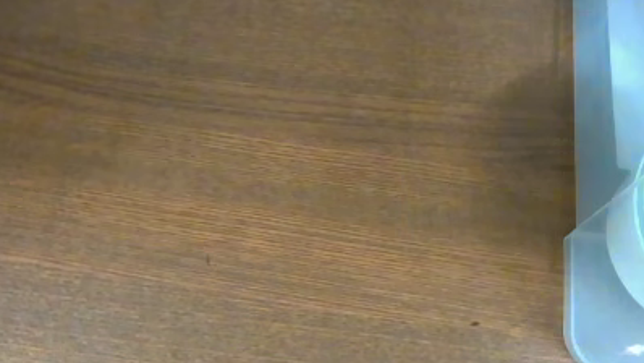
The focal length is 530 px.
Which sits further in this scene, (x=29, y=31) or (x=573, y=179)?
(x=29, y=31)

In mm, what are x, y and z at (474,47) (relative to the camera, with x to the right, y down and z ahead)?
(96, -84, 345)

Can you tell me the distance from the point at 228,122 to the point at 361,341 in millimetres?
151

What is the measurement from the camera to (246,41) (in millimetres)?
341

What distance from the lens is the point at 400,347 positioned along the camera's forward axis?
281 millimetres

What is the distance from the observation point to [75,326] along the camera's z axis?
0.909ft

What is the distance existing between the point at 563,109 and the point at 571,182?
47mm

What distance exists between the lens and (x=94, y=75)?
1.082ft

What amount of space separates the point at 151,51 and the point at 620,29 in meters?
0.300

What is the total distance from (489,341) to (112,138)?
24.8 centimetres

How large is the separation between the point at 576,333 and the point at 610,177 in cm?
9.5

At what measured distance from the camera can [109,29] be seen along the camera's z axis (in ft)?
1.119

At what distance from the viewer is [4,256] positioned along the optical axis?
28.9 centimetres

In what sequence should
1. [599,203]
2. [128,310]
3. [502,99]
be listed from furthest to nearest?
[502,99], [599,203], [128,310]

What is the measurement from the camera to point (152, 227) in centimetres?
29.8

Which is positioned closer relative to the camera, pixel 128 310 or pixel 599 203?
pixel 128 310

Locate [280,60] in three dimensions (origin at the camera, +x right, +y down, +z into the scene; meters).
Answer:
(-0.027, -0.075, 0.337)

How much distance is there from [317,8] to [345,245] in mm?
158

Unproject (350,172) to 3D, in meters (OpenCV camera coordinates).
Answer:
(0.016, -0.005, 0.314)

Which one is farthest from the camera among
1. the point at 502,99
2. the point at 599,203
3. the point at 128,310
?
the point at 502,99

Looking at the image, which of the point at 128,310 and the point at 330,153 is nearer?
the point at 128,310

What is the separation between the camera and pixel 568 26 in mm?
352

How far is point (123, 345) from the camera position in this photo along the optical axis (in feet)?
0.902
